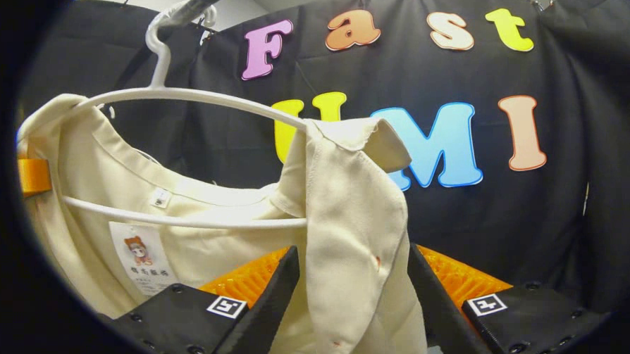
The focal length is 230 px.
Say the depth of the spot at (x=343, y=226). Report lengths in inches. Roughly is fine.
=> About 5 inches
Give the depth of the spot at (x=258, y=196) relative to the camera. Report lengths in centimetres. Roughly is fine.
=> About 17 centimetres
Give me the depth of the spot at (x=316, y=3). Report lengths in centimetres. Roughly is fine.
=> About 77 centimetres
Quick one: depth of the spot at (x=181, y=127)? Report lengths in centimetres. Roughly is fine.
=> About 96 centimetres
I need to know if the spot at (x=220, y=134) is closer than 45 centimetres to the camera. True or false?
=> False
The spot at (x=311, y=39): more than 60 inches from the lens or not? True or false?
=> False
